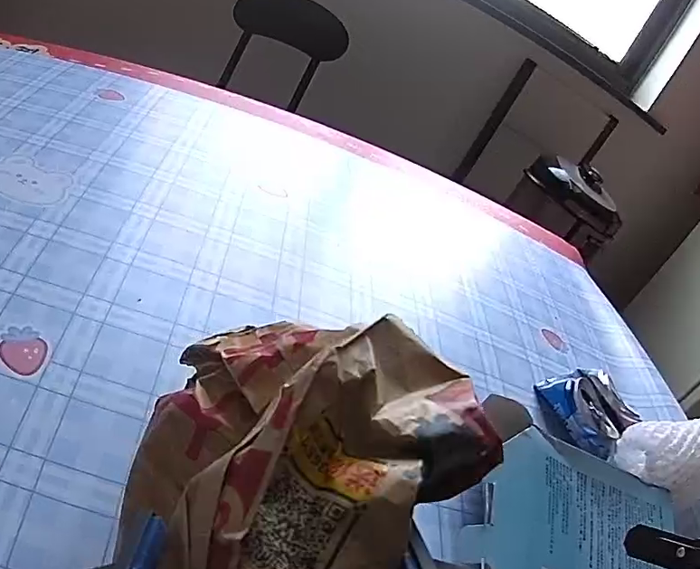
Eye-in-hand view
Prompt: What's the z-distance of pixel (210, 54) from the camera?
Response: 1.24 meters

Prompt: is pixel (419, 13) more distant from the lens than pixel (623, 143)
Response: nope

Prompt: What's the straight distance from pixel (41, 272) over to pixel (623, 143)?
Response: 1.71 meters

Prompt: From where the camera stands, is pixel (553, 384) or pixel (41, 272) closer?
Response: pixel (41, 272)

